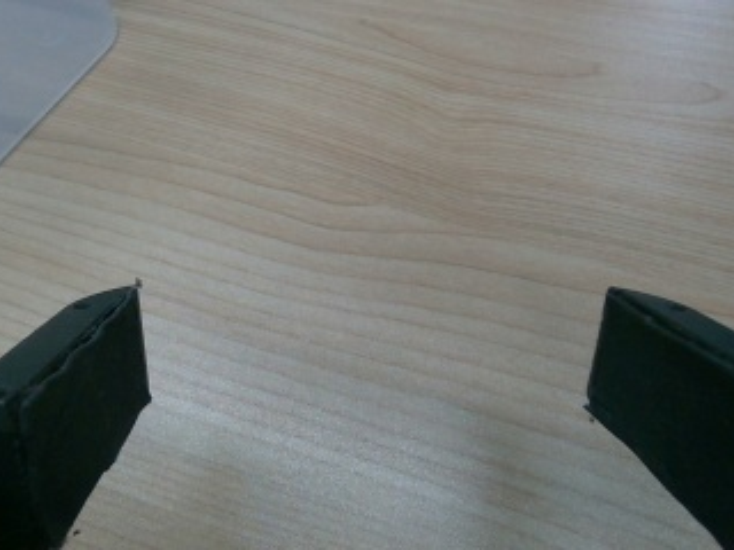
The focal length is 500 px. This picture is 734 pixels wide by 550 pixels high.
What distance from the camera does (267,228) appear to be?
15.3cm

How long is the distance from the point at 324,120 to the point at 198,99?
5.0cm

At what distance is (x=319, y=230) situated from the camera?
0.154 metres

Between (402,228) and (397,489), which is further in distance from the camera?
(402,228)

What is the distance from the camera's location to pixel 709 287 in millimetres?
150

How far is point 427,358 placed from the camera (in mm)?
133

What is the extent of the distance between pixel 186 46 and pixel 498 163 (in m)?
0.135

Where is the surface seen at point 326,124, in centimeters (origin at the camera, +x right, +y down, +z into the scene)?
(-1.5, -5.4, 17.9)

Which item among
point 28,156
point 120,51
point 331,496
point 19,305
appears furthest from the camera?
point 120,51

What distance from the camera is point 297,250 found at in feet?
0.490

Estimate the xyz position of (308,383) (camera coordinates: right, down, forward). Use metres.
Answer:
(-0.015, 0.028, 0.128)

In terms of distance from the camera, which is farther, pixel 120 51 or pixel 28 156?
pixel 120 51

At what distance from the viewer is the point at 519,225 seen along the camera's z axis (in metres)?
0.158

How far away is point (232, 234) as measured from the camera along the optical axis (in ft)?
0.496

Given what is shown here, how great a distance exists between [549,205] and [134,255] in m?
0.130

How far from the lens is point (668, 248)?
6.15 inches

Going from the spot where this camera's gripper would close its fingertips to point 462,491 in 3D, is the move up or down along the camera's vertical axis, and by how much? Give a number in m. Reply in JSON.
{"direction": "down", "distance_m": 0.043}

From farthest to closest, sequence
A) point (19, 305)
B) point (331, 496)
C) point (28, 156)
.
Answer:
1. point (28, 156)
2. point (19, 305)
3. point (331, 496)

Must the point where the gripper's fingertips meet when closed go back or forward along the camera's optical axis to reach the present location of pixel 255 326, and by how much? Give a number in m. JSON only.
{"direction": "forward", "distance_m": 0.023}

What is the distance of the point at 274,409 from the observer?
0.406 feet

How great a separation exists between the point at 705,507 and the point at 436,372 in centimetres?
6.4

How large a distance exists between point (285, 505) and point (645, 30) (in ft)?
0.748

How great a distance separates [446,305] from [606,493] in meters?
0.058

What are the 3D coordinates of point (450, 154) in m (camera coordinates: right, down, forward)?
(0.028, -0.041, 0.173)

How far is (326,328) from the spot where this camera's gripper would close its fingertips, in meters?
0.027

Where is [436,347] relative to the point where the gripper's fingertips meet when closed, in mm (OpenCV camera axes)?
(20, 13, 23)

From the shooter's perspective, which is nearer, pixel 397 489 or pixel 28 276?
pixel 397 489
